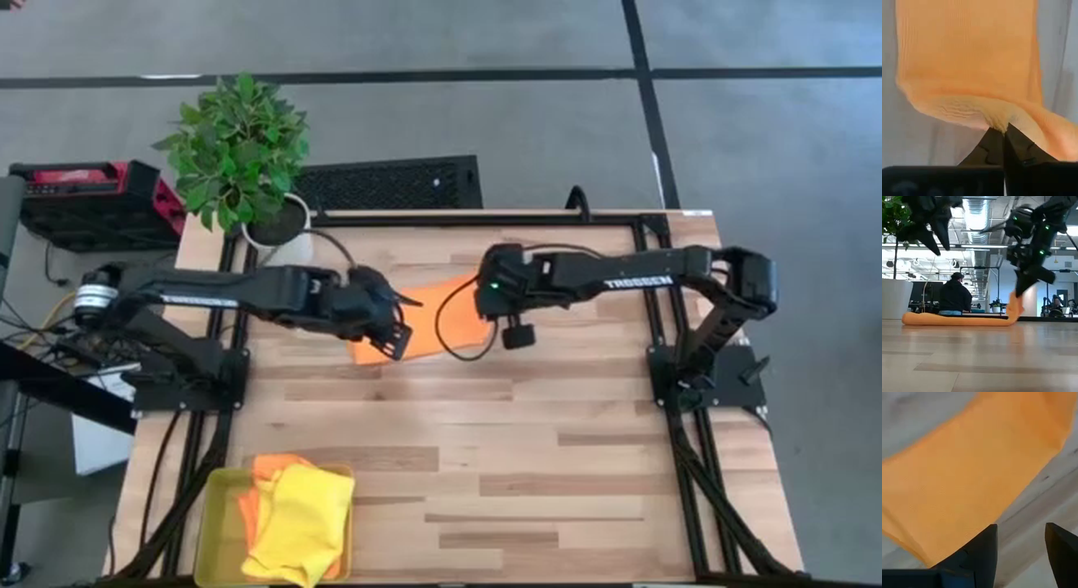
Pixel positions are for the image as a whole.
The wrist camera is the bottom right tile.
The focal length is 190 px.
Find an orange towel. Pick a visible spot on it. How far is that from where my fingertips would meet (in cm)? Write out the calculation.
Where the fingertips would meet: at (1020, 531), depth ≈ 11.0 cm
Orange towel: at (967, 479), depth ≈ 27.4 cm
Forward = object depth - fingertip depth = 27.4 - 11.0 = 16.4 cm
Right of the fingertips ≈ -6.2 cm
Down from the fingertips ≈ -4.7 cm
Total distance = √(forward² + right² + down²) = √(16.4² + (-6.2)² + (-4.7)²) = 18.2 cm
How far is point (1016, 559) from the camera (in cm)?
27.8
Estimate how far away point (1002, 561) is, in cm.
27.3
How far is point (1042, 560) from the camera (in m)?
0.29
